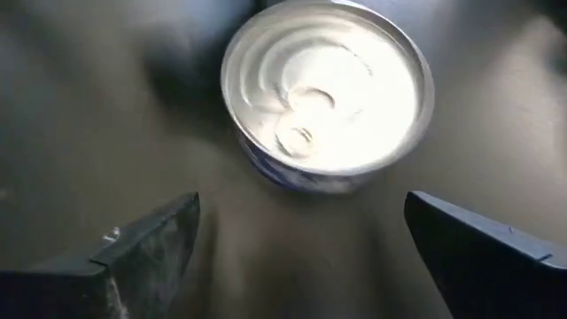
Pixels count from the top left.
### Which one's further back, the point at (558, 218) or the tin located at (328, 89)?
The point at (558, 218)

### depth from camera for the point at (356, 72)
0.110 meters

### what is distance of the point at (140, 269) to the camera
0.068 meters

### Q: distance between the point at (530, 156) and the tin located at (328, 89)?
0.122 meters

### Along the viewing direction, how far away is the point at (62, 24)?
0.180 meters

